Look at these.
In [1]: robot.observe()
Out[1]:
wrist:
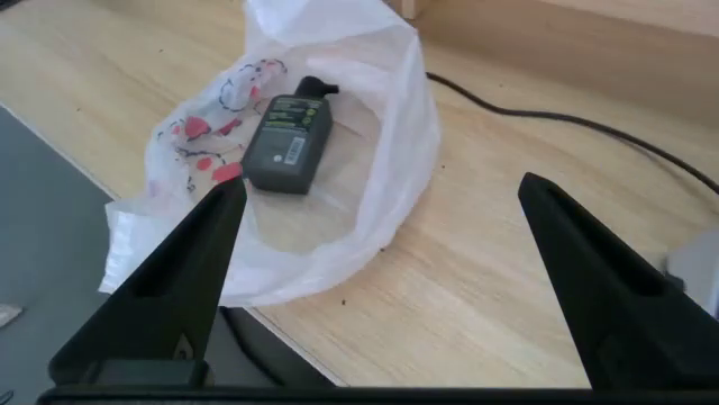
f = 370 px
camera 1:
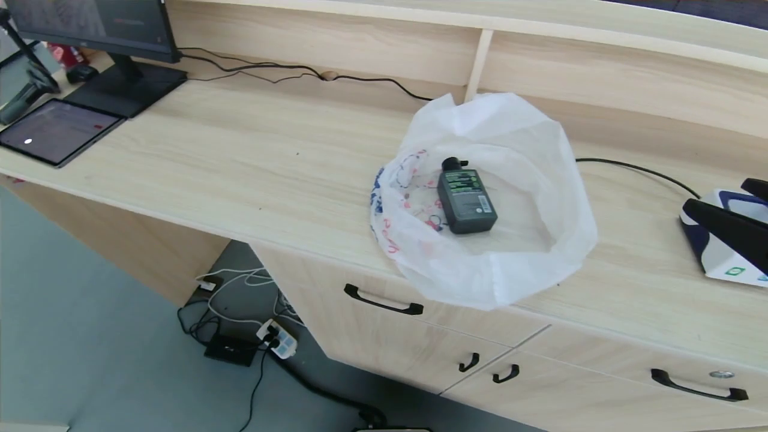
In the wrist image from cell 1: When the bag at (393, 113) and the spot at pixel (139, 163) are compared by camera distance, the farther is the spot at pixel (139, 163).
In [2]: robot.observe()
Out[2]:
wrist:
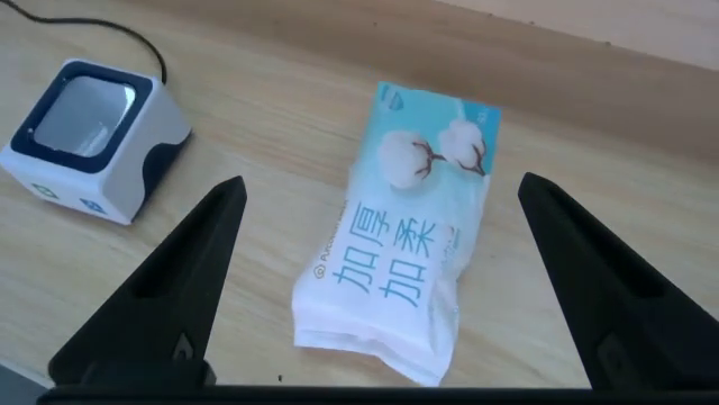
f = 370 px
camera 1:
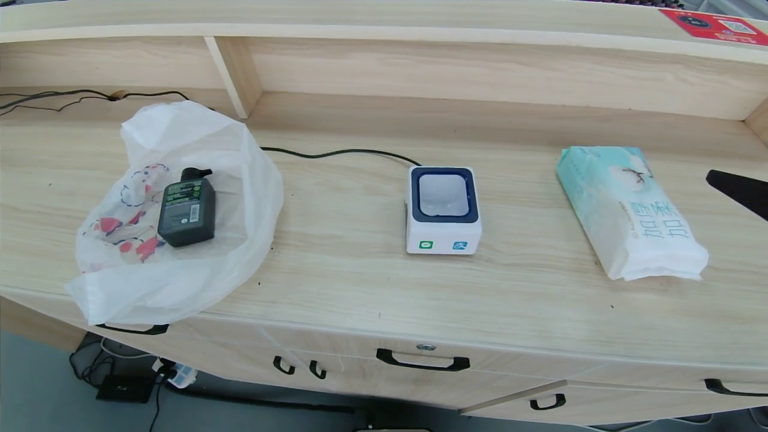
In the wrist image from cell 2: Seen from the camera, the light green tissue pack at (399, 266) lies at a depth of 24 cm.
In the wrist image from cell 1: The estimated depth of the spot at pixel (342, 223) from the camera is 33 cm.
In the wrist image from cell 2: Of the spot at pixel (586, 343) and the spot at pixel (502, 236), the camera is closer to the spot at pixel (586, 343).
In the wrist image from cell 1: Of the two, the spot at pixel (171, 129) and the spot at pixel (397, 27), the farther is the spot at pixel (171, 129).
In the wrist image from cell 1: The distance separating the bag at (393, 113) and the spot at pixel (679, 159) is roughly 28 cm.
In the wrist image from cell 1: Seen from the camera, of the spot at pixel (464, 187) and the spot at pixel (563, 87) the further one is the spot at pixel (563, 87).
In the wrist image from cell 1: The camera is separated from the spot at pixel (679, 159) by 33 cm.
